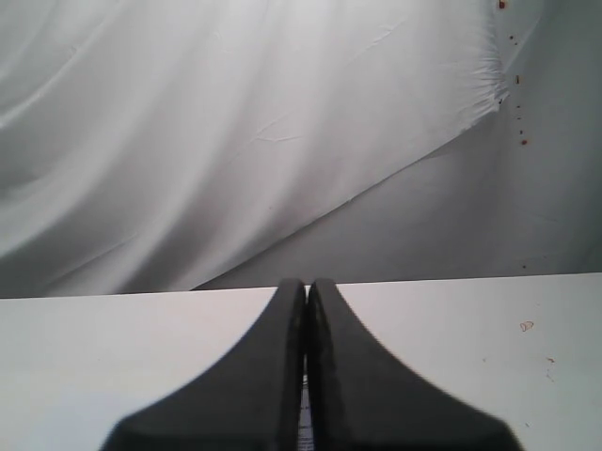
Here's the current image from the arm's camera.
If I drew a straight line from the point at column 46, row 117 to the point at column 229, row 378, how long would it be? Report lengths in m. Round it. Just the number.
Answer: 1.23
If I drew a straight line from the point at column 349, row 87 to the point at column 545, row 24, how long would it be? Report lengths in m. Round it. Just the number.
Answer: 0.35
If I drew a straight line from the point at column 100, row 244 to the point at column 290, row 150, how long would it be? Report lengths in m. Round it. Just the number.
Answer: 0.59
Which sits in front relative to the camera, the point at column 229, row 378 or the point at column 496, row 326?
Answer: point at column 229, row 378
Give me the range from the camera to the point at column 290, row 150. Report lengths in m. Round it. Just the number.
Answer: 0.99
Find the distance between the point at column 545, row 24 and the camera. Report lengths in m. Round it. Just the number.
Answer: 0.80
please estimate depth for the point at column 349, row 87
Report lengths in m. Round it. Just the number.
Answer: 0.91
